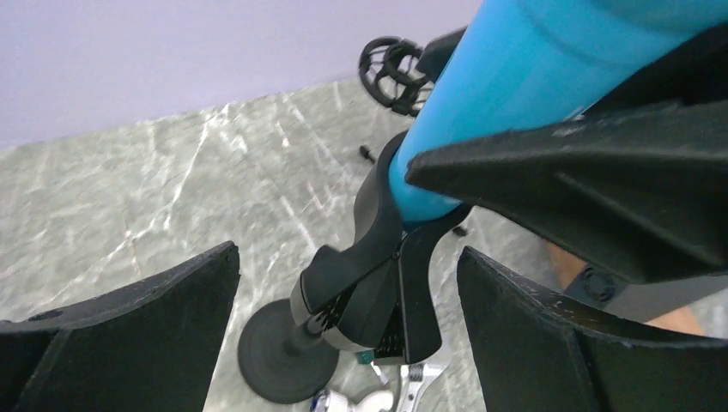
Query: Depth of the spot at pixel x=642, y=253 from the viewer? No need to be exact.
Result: The camera is 11 cm from the spot at pixel x=642, y=253.
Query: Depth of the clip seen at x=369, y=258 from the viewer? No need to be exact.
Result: The camera is 13 cm from the clip seen at x=369, y=258.
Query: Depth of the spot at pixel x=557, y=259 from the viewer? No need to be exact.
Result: The camera is 56 cm from the spot at pixel x=557, y=259.
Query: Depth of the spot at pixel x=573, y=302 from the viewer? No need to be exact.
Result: The camera is 9 cm from the spot at pixel x=573, y=302.
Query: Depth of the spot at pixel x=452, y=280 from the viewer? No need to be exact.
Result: The camera is 51 cm from the spot at pixel x=452, y=280.
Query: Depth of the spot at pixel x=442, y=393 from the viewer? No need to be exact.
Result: The camera is 44 cm from the spot at pixel x=442, y=393.
